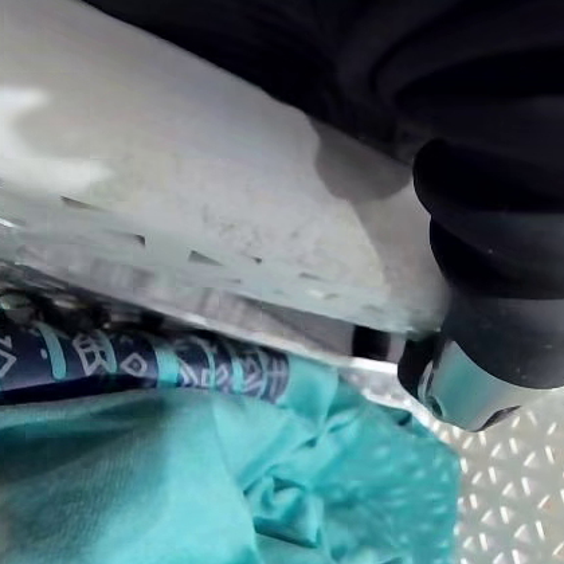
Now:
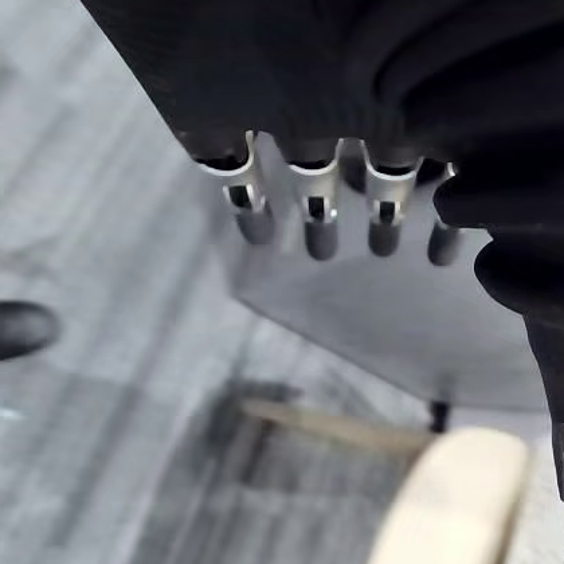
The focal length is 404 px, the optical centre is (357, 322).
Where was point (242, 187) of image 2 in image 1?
moved
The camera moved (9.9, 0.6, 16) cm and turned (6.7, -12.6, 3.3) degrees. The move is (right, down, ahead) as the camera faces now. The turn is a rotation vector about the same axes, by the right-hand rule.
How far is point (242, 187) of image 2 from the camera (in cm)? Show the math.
Match in image 1: it moved, so can't triangulate
Depth: about 14.8 cm
